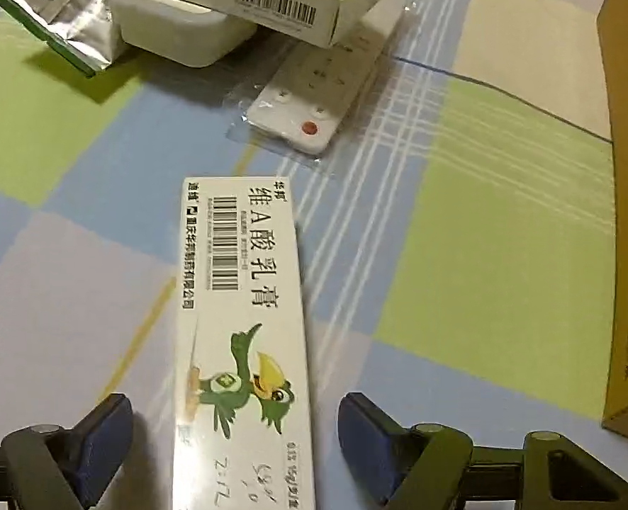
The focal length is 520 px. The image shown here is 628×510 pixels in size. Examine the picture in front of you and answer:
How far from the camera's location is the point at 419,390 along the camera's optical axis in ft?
0.58

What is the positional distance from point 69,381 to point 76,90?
15.5 centimetres

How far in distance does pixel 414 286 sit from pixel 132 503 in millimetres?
125

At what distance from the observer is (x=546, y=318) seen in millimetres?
198

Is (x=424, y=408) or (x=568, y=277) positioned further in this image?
(x=568, y=277)

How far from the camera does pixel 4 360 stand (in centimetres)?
16.1

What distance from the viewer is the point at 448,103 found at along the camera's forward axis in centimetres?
26.2

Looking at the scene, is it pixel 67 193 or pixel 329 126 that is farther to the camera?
pixel 329 126

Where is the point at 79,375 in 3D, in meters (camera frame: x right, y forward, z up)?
(-0.078, 0.163, -0.041)

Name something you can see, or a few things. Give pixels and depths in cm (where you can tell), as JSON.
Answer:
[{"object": "clear sleeve", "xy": [320, 91]}, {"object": "shallow white plastic tub", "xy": [185, 30], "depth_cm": 20.9}, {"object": "green cartoon bird", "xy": [242, 345], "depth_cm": 16.7}]

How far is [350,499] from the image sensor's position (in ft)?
0.50

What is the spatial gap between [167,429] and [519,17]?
1.126 ft

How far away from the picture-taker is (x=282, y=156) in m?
0.23

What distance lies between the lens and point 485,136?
251 millimetres

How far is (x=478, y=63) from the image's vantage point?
0.942 ft

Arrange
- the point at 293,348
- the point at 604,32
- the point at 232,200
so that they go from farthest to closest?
the point at 604,32, the point at 232,200, the point at 293,348

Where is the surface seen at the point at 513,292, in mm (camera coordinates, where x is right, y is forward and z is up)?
(81, 203, -14)

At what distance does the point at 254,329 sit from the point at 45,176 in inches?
4.70
